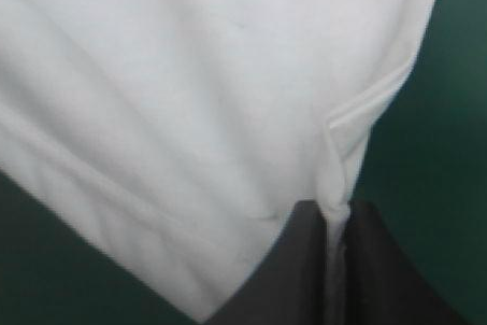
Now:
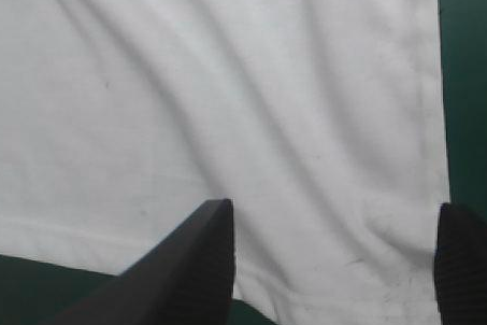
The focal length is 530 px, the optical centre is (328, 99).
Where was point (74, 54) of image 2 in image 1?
out of view
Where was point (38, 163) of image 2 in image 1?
out of view
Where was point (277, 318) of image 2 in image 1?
out of view
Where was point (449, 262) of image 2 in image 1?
on the gripper
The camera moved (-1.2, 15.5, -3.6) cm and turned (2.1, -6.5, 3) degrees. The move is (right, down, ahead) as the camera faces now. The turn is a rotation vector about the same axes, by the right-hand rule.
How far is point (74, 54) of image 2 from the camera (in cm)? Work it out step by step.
Same point in image 1: out of view, so can't triangulate
Estimated depth ≈ 26.7 cm
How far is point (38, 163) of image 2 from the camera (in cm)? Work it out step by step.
Same point in image 1: out of view, so can't triangulate
Estimated depth ≈ 28.2 cm
